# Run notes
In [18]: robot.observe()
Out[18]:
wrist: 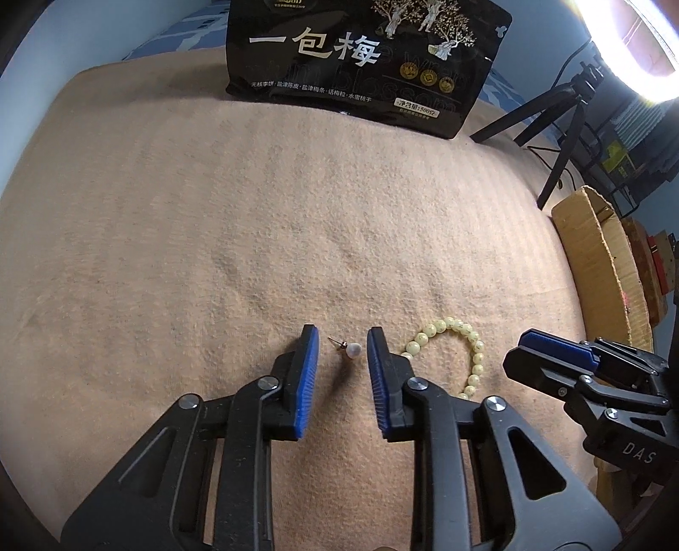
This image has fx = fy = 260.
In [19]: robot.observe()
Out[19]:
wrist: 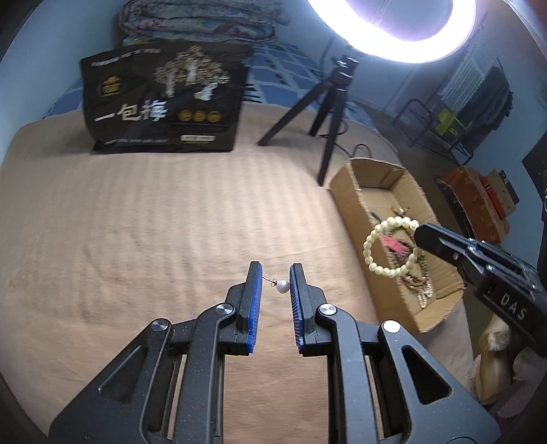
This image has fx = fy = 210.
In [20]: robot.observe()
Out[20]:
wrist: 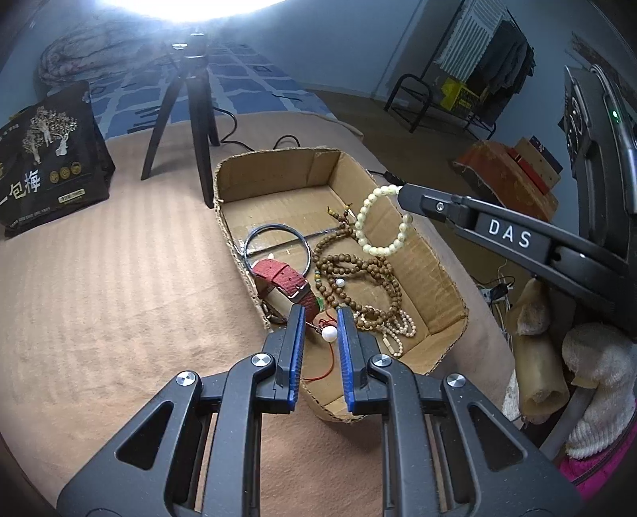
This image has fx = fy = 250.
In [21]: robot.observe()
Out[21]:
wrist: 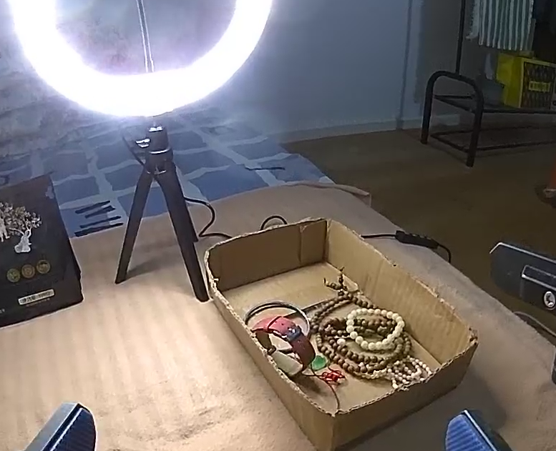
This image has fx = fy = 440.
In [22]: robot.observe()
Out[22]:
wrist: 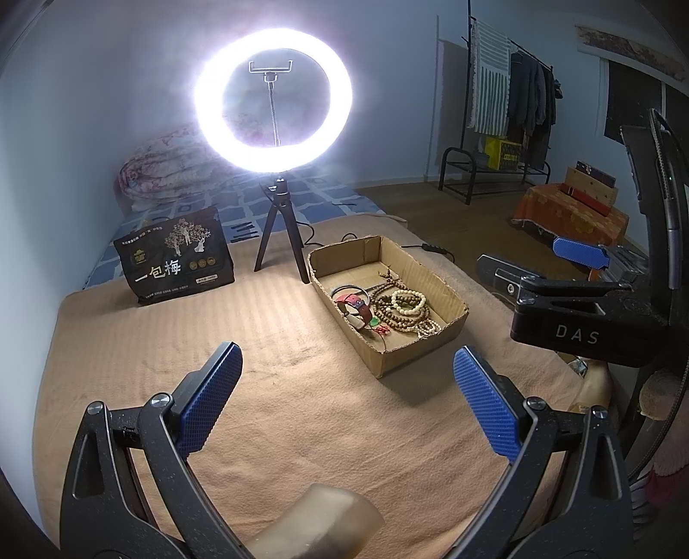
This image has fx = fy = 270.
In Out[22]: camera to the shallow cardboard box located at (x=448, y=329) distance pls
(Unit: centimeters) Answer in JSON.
{"answer_cm": 35.0}
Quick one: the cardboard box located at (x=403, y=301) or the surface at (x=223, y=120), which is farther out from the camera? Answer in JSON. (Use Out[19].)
{"answer": "surface at (x=223, y=120)"}
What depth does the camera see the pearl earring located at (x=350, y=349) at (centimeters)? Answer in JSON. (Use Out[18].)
{"answer_cm": 13.0}
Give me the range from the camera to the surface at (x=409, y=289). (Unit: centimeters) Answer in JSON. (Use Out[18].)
{"answer_cm": 15.4}
